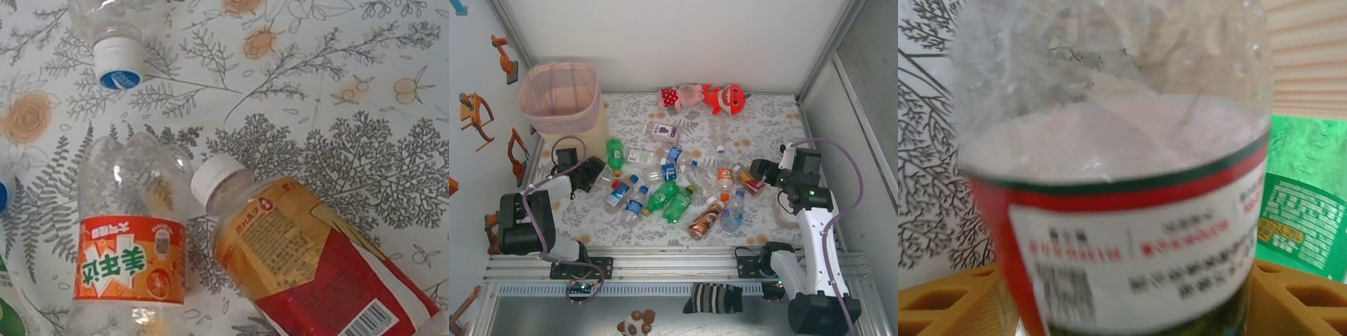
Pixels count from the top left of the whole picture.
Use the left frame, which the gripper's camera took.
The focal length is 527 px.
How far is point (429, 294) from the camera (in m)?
0.253
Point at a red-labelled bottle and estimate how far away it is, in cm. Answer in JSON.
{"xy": [319, 273], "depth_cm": 21.7}
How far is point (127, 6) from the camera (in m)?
0.322
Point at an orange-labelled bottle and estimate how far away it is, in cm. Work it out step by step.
Position in the image: (128, 294)
Edges: (74, 294), (183, 299)
Size in pixels = √((183 − 74)² + (299 − 294)²) = 109 px
True size ≈ 5.4 cm
Distance = focal length × true size ÷ size in pixels = 527 × 5.4 ÷ 109 = 26.1 cm
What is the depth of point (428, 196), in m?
0.266
